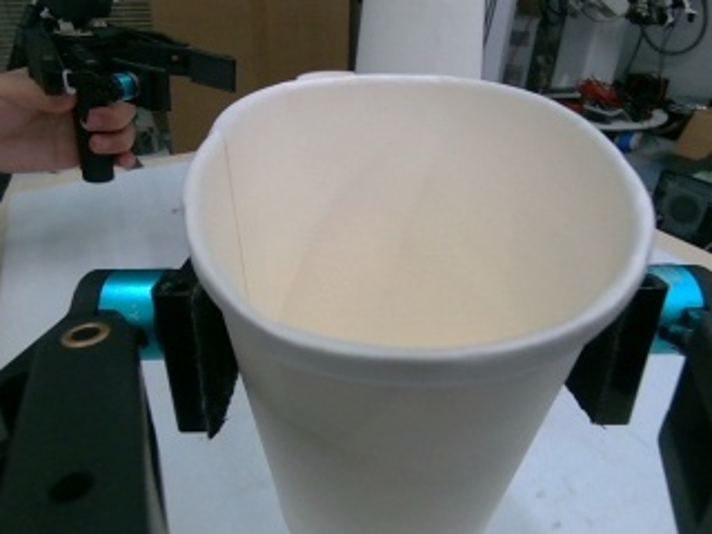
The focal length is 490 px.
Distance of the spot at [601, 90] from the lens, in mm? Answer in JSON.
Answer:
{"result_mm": 2749}
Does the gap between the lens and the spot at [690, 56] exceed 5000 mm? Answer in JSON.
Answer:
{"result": false}
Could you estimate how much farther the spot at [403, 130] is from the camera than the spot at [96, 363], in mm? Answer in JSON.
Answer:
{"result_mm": 29}
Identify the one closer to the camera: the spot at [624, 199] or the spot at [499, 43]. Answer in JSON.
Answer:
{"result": "spot at [624, 199]"}
